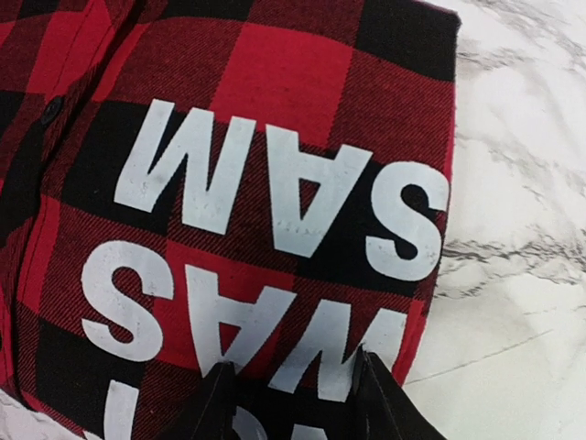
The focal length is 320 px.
The surface at (x=173, y=353) sits 9 centimetres from the camera.
The surface at (x=222, y=159) sits 9 centimetres from the camera.
The surface at (x=302, y=379) sits 9 centimetres from the camera.
The surface at (x=53, y=11) sits 10 centimetres from the camera.
The surface at (x=382, y=83) sits 10 centimetres from the camera.
The surface at (x=448, y=23) sits 11 centimetres from the camera.
Measured from the camera, the surface at (x=417, y=391) is 10 centimetres away.
